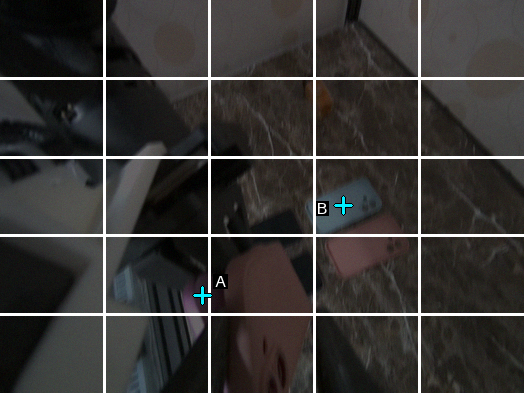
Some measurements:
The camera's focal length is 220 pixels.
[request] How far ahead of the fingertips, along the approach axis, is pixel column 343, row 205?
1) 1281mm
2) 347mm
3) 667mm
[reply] 2) 347mm
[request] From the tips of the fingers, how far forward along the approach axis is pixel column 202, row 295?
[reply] 12mm
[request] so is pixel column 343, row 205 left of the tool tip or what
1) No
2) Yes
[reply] 1) No
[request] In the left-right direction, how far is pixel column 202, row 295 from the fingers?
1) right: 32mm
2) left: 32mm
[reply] 2) left: 32mm
